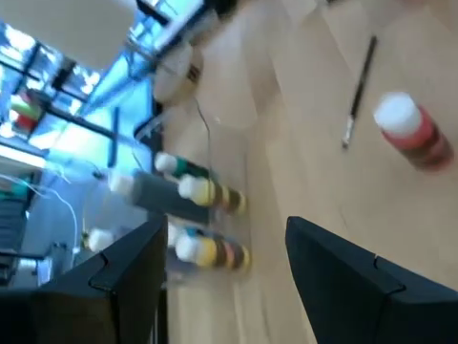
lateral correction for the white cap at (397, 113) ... right
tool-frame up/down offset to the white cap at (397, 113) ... up 2.1 centimetres
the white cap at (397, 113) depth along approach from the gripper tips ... 13.1 centimetres
